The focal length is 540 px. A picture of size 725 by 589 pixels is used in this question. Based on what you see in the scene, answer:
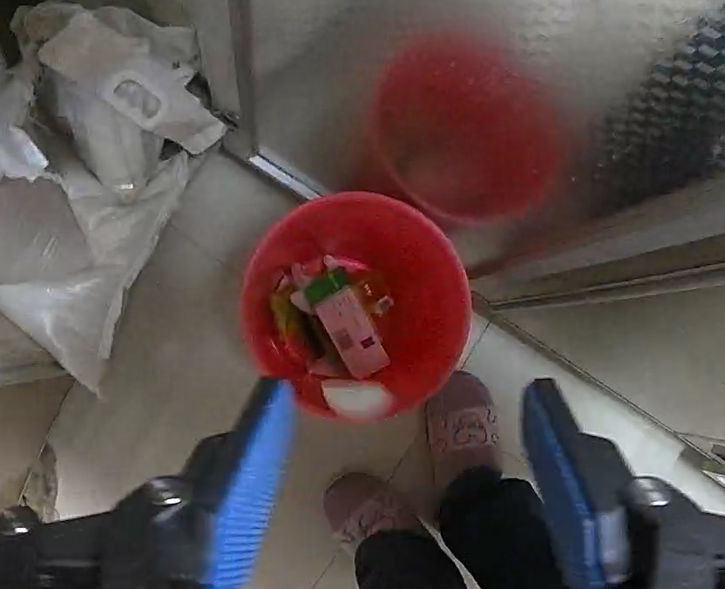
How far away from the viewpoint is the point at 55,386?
596 millimetres

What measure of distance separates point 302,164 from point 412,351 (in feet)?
0.846

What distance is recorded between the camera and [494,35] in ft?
0.777

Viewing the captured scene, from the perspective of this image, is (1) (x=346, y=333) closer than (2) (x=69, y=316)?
No

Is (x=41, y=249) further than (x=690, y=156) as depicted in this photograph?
Yes

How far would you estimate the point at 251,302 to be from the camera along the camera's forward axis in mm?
512

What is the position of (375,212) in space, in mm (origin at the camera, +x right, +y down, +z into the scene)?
(13, -84, 537)

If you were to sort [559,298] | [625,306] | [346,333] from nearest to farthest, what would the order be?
[625,306]
[559,298]
[346,333]

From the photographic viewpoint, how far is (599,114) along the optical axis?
243mm

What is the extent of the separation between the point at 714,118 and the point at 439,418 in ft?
1.970

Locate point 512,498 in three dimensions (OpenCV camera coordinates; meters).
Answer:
(0.186, 0.264, 0.624)

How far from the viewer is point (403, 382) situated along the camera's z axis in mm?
597

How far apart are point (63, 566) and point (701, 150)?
0.928 ft

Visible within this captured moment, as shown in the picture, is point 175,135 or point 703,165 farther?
point 175,135

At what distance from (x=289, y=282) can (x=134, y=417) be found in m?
0.295

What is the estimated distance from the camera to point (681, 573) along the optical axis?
2.28 inches

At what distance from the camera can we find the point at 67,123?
1.528 ft

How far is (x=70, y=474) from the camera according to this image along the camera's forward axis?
2.154 ft

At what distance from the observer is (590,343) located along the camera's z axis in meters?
0.610

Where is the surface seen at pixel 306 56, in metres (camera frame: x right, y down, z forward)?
(-0.044, -0.175, 0.365)

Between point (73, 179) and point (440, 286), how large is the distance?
425 mm

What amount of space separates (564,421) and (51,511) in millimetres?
792

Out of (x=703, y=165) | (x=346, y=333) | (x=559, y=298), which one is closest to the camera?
(x=703, y=165)
